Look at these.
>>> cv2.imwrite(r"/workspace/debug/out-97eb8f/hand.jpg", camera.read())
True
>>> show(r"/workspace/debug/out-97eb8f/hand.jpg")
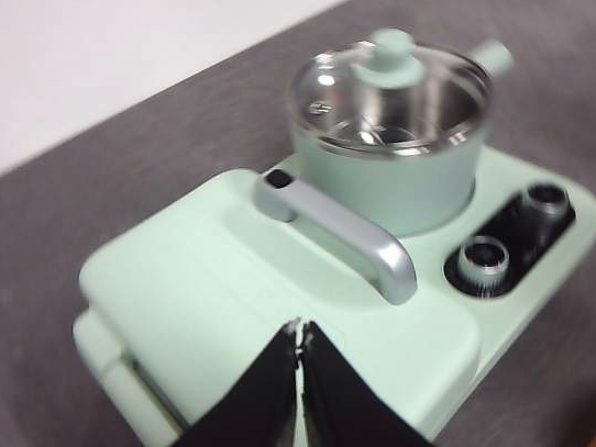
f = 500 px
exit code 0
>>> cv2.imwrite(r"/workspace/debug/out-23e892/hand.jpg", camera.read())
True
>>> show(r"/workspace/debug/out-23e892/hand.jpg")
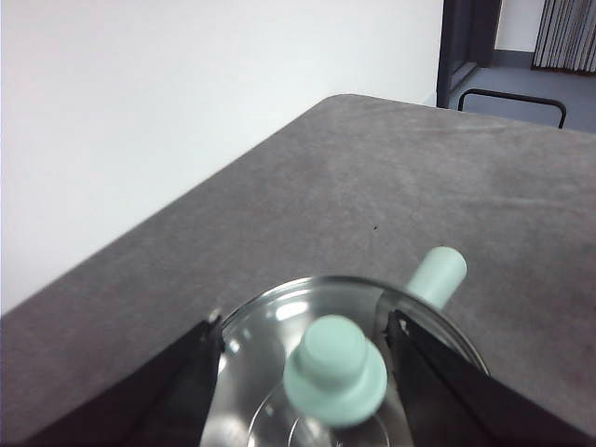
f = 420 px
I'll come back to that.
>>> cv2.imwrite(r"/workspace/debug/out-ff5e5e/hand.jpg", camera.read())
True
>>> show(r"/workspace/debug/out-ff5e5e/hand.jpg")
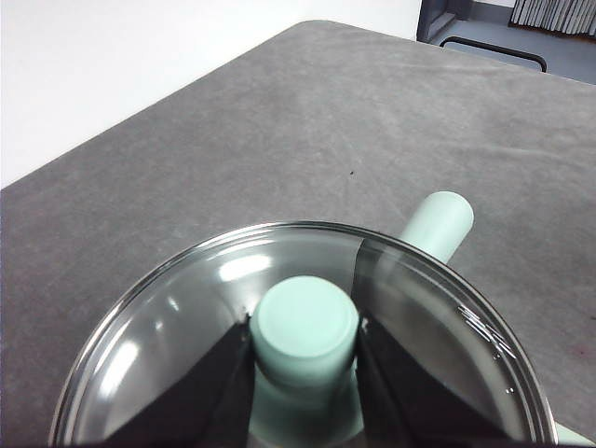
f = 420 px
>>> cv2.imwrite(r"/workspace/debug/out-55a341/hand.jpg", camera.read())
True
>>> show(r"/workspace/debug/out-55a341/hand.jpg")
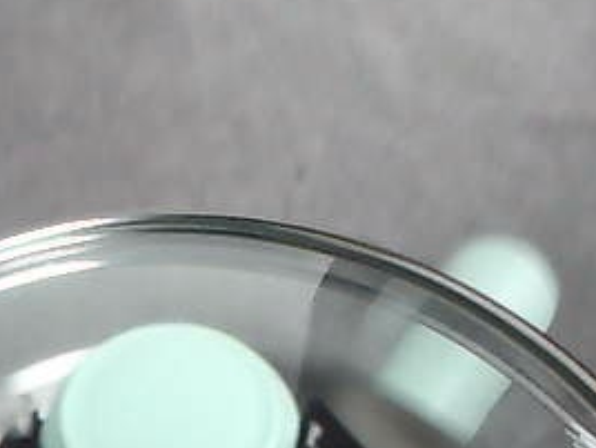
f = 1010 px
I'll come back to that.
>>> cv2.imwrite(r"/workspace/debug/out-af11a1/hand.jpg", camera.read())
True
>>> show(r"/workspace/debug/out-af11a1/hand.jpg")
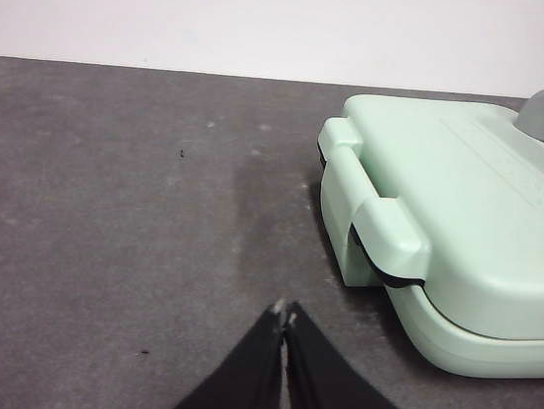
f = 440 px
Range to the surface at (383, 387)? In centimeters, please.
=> 24.3
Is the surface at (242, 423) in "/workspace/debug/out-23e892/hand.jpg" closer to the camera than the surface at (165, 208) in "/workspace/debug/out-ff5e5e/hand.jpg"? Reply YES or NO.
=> YES.
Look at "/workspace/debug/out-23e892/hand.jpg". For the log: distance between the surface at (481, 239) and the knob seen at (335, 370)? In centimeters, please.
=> 38.2
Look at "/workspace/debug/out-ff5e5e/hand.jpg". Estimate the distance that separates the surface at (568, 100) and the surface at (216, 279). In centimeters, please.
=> 58.7
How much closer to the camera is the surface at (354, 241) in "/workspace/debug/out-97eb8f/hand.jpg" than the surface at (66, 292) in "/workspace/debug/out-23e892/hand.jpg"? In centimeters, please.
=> 18.4
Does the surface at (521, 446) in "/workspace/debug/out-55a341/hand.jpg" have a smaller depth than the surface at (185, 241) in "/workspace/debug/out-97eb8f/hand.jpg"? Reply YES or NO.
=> YES.
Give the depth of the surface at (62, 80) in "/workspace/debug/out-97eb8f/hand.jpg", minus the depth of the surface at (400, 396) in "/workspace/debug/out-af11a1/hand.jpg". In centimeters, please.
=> 38.9
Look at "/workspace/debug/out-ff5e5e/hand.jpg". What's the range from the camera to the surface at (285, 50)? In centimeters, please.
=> 69.1
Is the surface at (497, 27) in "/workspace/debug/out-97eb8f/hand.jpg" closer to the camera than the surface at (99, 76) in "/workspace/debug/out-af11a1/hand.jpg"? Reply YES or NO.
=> NO.
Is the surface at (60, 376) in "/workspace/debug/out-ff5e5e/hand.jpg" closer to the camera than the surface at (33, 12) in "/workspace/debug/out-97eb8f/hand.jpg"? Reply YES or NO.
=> YES.
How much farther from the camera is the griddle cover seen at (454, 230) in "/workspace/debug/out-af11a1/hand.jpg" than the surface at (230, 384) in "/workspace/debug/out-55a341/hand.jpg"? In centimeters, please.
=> 10.7
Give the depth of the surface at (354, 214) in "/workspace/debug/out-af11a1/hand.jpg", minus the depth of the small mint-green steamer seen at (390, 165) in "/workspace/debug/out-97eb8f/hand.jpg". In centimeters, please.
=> -7.9
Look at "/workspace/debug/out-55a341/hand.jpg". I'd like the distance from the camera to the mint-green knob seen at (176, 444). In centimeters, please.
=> 10.9
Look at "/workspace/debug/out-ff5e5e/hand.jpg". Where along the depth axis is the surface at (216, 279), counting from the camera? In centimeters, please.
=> 19.1
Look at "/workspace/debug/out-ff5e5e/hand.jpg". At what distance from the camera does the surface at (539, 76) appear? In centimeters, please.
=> 62.8
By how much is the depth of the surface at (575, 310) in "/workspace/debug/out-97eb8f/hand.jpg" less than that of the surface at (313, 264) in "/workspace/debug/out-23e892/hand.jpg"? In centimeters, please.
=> 10.1
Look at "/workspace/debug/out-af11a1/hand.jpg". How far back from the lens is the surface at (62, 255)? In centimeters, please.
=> 30.7
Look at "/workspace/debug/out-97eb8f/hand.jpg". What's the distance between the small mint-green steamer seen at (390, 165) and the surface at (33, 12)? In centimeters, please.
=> 47.2
